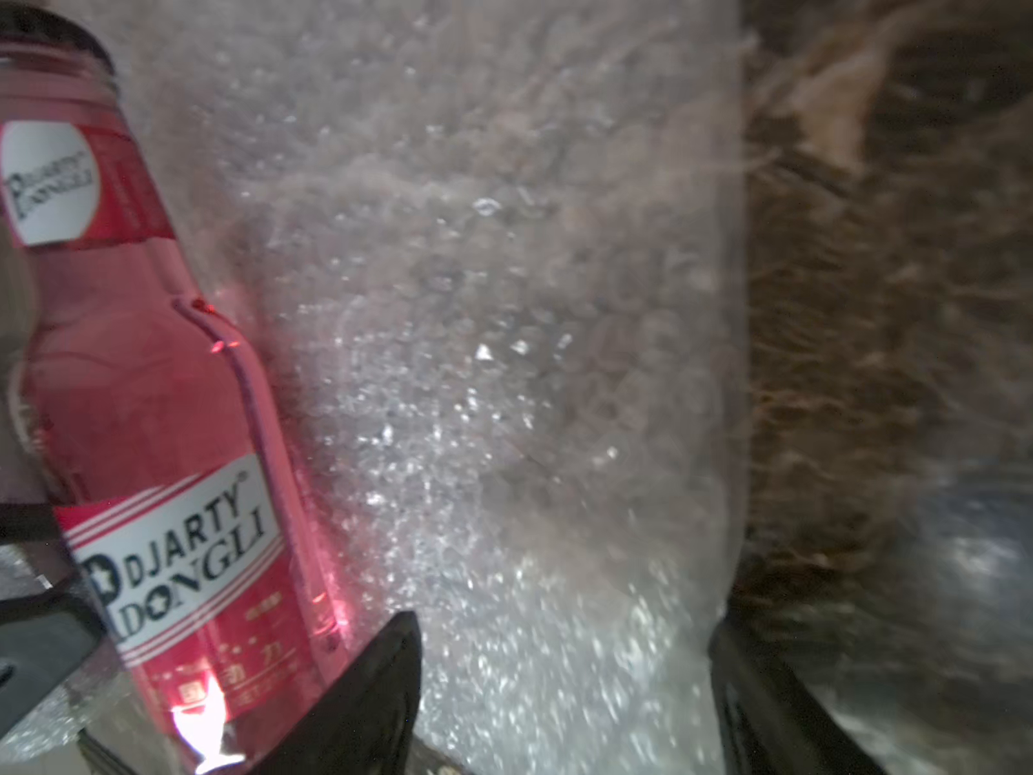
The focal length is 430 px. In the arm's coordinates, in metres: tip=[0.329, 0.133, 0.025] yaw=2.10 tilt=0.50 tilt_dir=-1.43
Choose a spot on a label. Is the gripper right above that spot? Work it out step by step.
Label: pixel (72, 181)
Spot straight below the gripper: (594, 585)
Gap right in the image ≈ -0.124 m
Gap up in the image ≈ 0.090 m
Image right, in the arm's axes = (cos(yaw), sin(yaw)) = (cos(2.10), sin(2.10)) = (-0.505, 0.863)
Image up, in the arm's axes = (-sin(yaw), cos(yaw)) = (-0.863, -0.505)
Move = gap right × image right + gap up × image up = -0.124 × (-0.505, 0.863) + 0.090 × (-0.863, -0.505) = (-0.015, -0.152) m
Goal = tip + move = (0.329, 0.133) + (-0.015, -0.152) = (0.314, -0.019) m
Distance to move = √((-0.015)² + (-0.152)²) = 0.153 m
Lined up (within 0.02 m)? 0.153 ≥ 0.02, so no
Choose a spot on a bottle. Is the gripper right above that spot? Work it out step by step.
Bottle: pixel (154, 431)
Spot straight below the gripper: (594, 585)
Gap right in the image ≈ -0.106 m
Gap up in the image ≈ 0.033 m
Image right, in the arm's axes = (cos(yaw), sin(yaw)) = (cos(2.10), sin(2.10)) = (-0.505, 0.863)
Image up, in the arm's axes = (-sin(yaw), cos(yaw)) = (-0.863, -0.505)
Move = gap right × image right + gap up × image up = -0.106 × (-0.505, 0.863) + 0.033 × (-0.863, -0.505) = (0.025, -0.108) m
Goal = tip + move = (0.329, 0.133) + (0.025, -0.108) = (0.354, 0.025) m
Distance to move = √(0.025² + (-0.108)²) = 0.111 m
Lined up (within 0.02 m)? 0.111 ≥ 0.02, so no
